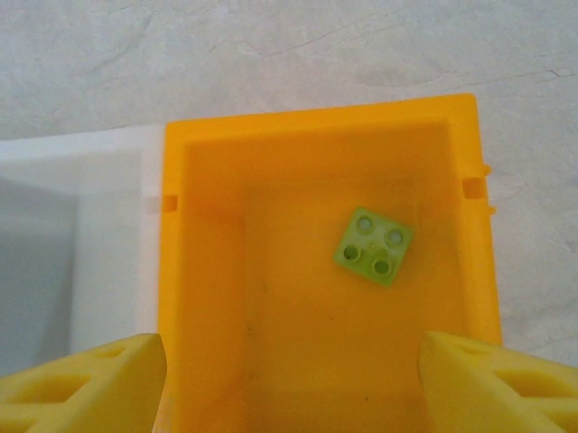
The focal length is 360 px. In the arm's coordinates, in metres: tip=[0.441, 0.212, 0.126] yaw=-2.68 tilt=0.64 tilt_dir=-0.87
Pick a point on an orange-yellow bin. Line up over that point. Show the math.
Orange-yellow bin: pixel (209, 271)
Going straight down, the gripper lands at: (324, 311)
Gap right in the picture ≈ -0.047 m
Gap up in the picture ≈ 0.021 m
Picture right, in the arm's axes = (cos(yaw), sin(yaw)) = (cos(-2.68), sin(-2.68)) = (-0.895, -0.445)
Picture up, in the arm's axes = (-sin(yaw), cos(yaw)) = (0.445, -0.895)
Move = gap right * picture right + gap up * picture up = -0.047 * (-0.895, -0.445) + 0.021 * (0.445, -0.895) = (0.051, 0.002) m
New position = tip + move = (0.441, 0.212) + (0.051, 0.002) = (0.492, 0.214) m
Distance to move = sqrt(0.051^2 + 0.002^2) = 0.051 m
Lined up before moving (within 0.02 m)? 0.051 >= 0.02, so no
